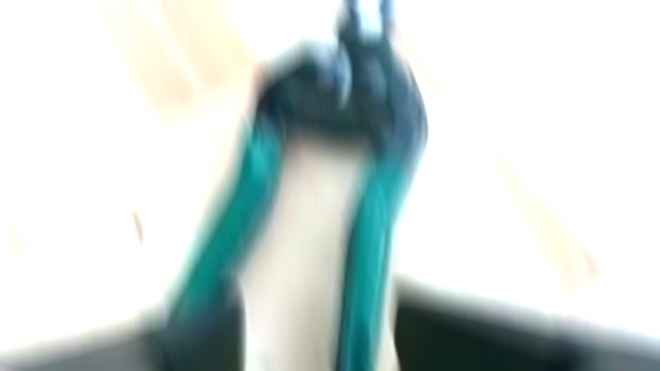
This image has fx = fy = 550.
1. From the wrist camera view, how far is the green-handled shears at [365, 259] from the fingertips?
The green-handled shears at [365, 259] is 2.8 centimeters away.
